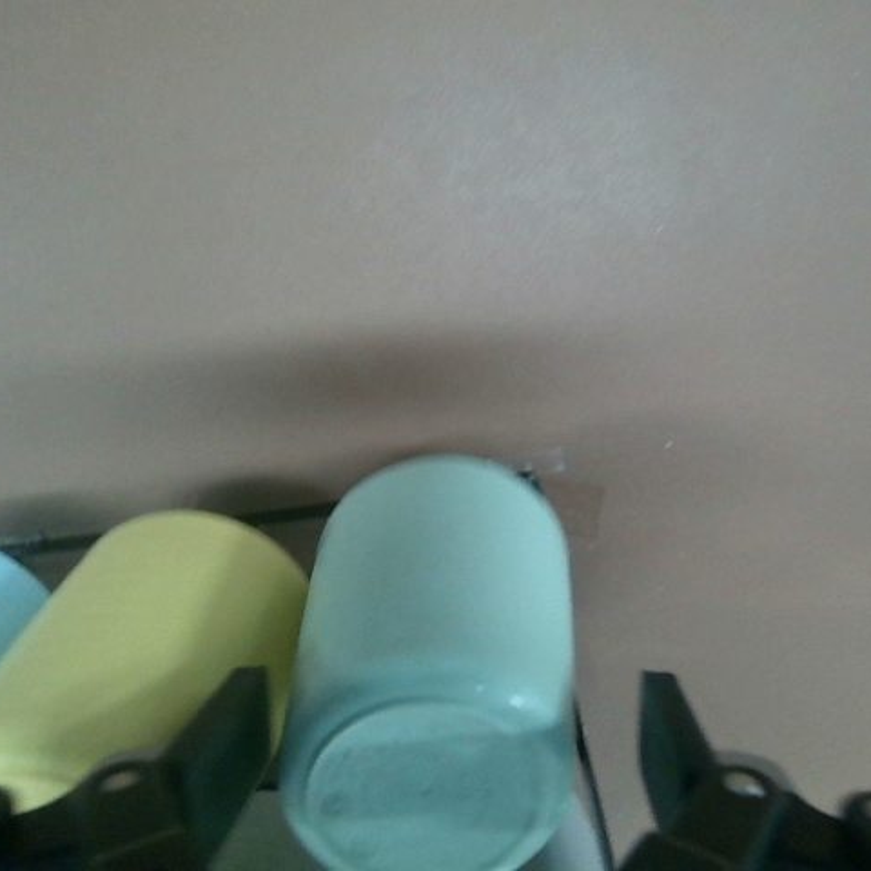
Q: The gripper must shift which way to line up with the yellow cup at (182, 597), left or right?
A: Left
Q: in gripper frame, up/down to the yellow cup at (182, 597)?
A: Up 2cm
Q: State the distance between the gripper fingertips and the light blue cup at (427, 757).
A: 3cm
